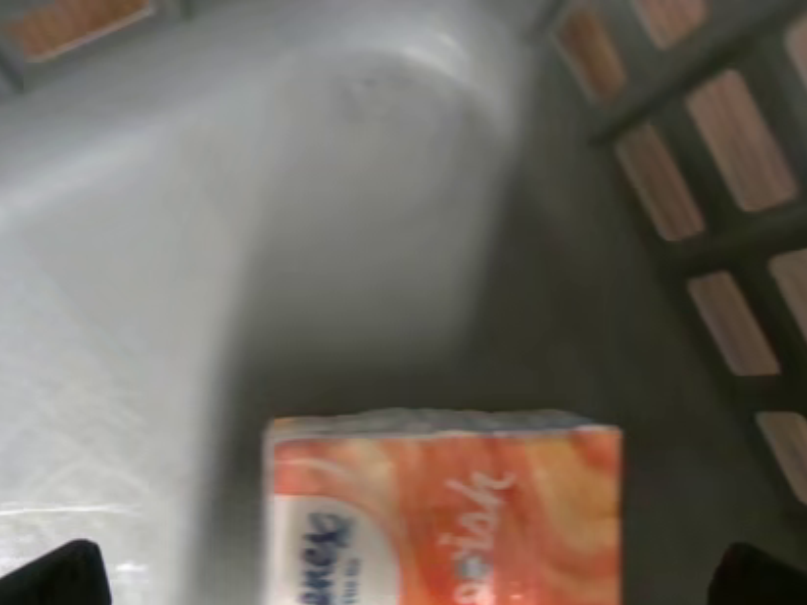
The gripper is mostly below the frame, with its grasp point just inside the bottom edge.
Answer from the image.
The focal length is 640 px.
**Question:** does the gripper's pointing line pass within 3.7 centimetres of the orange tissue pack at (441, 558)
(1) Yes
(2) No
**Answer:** (1)

